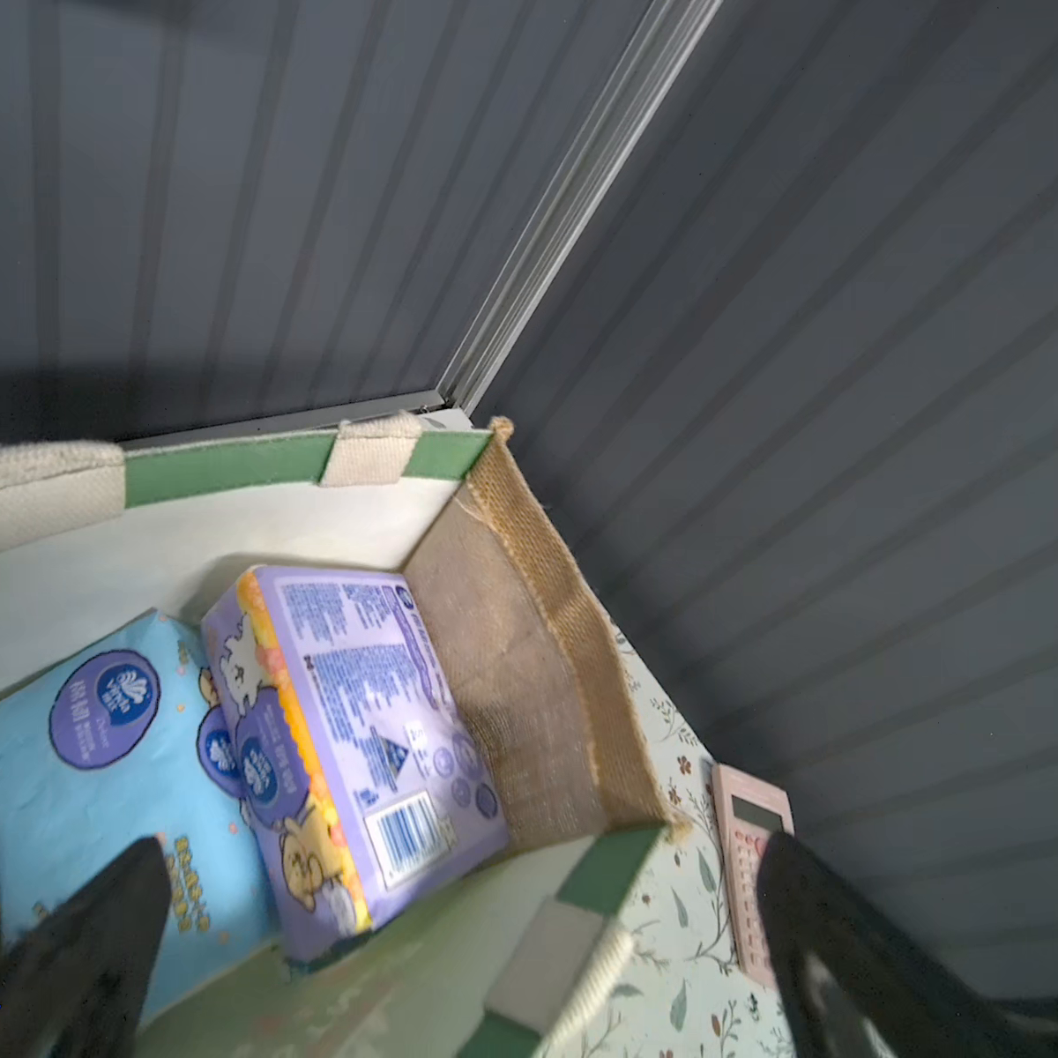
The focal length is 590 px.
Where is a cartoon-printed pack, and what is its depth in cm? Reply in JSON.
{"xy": [334, 740], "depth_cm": 22.5}
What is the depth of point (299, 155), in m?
0.380
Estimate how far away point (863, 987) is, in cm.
7.1
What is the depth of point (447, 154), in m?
0.451
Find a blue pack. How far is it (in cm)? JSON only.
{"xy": [82, 765], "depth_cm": 23.1}
